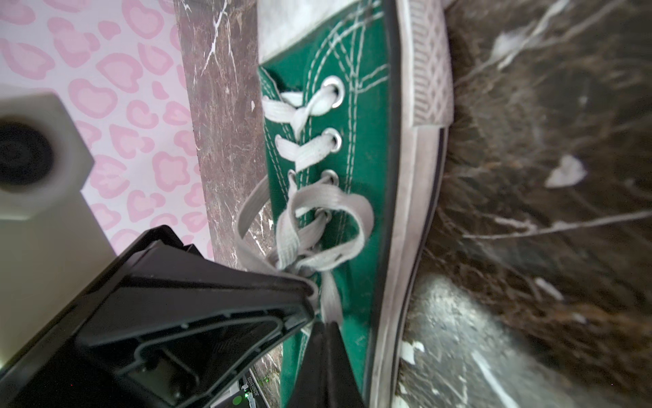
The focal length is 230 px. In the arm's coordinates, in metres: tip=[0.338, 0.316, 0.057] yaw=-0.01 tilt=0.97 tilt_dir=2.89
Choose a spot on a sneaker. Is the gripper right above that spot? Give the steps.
Sneaker: pixel (356, 80)
Spot straight below the gripper: (350, 318)
Offset right in the image ≈ 0.002 m
Offset up in the image ≈ 0.091 m
Image right, in the arm's axes = (cos(yaw), sin(yaw)) = (cos(-0.01), sin(-0.01)) = (1.000, -0.010)
Image up, in the arm's axes = (-sin(yaw), cos(yaw)) = (0.010, 1.000)
Move = offset right × image right + offset up × image up = 0.002 × (1.000, -0.010) + 0.091 × (0.010, 1.000) = (0.003, 0.091) m
New position = tip + move = (0.338, 0.316) + (0.003, 0.091) = (0.341, 0.407) m
Length of the move = √(0.003² + 0.091²) = 0.091 m
Lined up (within 0.02 m)? 0.091 ≥ 0.02, so no
